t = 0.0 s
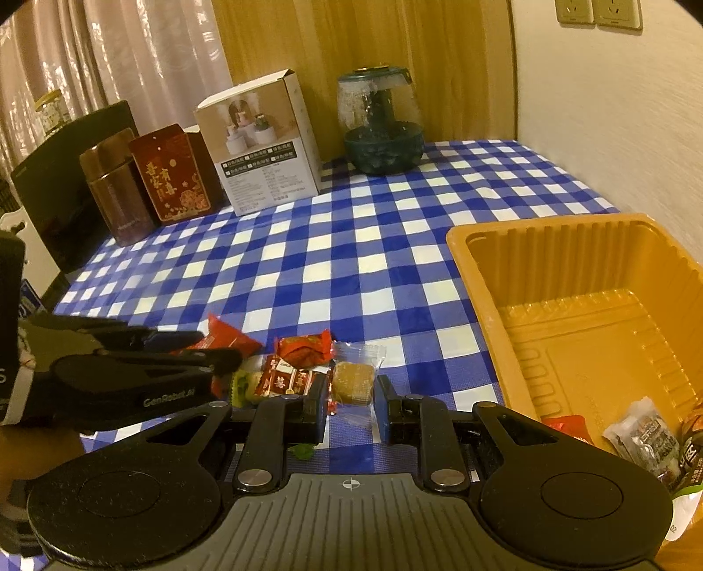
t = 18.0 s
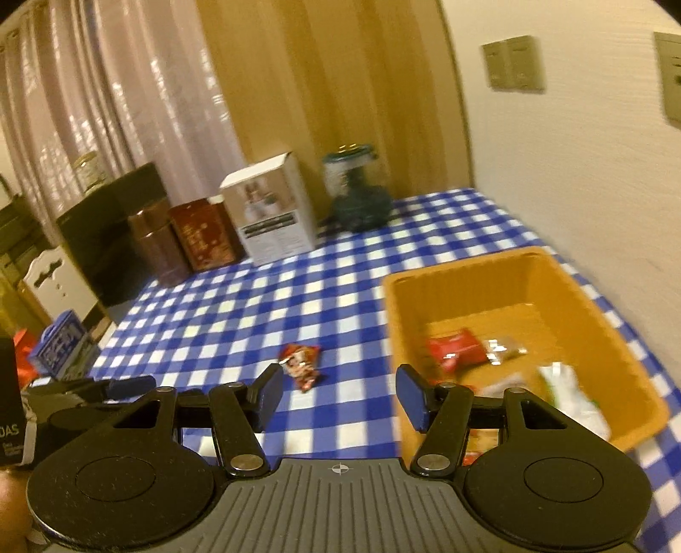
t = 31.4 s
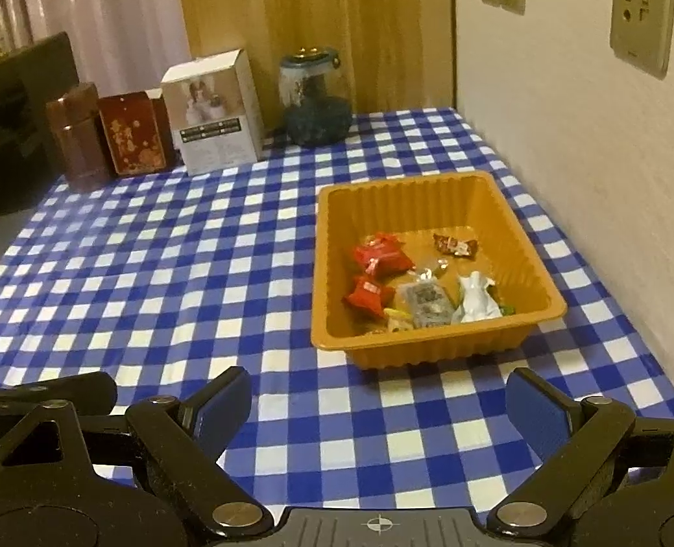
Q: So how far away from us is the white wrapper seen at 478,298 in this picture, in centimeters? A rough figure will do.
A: 45
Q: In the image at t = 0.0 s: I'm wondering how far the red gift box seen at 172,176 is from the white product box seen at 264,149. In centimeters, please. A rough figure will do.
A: 17
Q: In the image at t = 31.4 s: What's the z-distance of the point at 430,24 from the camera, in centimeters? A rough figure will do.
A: 83
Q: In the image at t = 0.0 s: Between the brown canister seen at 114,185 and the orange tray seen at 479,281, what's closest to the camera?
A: orange tray
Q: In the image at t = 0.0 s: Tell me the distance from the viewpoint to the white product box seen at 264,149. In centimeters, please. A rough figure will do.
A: 40
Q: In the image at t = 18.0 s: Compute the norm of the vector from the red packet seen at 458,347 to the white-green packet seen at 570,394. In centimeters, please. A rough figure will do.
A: 12
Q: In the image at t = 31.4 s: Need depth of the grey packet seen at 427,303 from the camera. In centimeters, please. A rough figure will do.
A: 47
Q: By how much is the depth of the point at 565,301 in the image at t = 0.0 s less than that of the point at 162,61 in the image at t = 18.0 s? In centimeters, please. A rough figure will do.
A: 83
